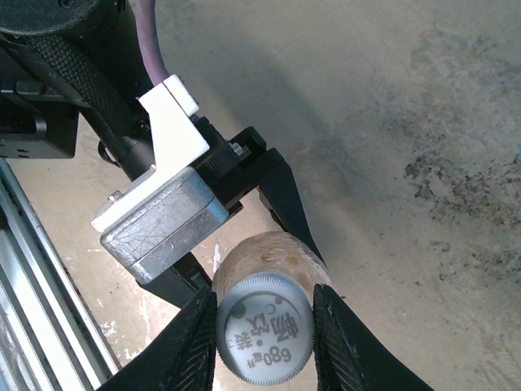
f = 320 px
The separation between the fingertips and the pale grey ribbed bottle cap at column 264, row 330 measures 0.9 centimetres.
